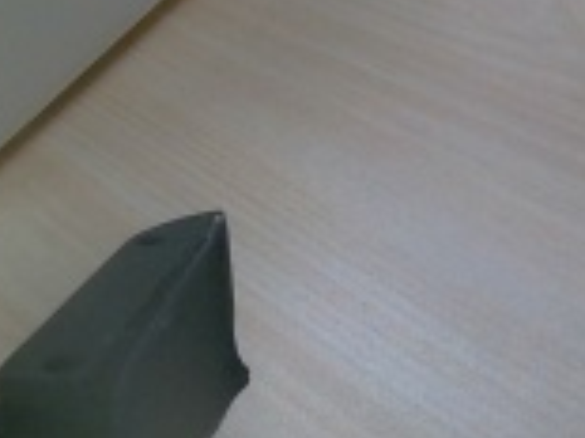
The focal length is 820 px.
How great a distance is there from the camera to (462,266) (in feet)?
0.574

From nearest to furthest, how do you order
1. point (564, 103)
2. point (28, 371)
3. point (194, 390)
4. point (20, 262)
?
point (28, 371), point (194, 390), point (564, 103), point (20, 262)

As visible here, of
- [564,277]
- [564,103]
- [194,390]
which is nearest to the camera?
[194,390]

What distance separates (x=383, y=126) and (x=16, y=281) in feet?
0.306

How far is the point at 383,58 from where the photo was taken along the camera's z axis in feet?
0.687

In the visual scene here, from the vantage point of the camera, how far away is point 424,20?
21.2 cm

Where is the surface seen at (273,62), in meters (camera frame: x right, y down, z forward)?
(-0.004, -0.041, 0.219)

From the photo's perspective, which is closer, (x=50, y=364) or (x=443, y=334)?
(x=50, y=364)

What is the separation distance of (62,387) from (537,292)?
0.119m

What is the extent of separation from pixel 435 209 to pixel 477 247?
0.014 meters

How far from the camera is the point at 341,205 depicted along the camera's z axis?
0.629 feet

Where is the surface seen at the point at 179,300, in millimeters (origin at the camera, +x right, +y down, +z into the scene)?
(-11, 8, 86)

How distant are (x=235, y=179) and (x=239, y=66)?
3.6 cm

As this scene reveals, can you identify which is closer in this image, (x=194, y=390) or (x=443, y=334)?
(x=194, y=390)

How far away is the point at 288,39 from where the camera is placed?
22.2cm

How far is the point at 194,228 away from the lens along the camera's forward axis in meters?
0.098

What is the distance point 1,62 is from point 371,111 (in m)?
0.088

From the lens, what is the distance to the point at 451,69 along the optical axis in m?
0.201

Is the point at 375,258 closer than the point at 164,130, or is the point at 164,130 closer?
the point at 375,258

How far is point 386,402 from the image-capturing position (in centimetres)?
16.5

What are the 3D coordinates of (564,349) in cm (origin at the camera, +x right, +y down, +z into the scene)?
(5.5, 2.6, 15.9)

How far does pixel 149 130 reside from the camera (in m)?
0.219
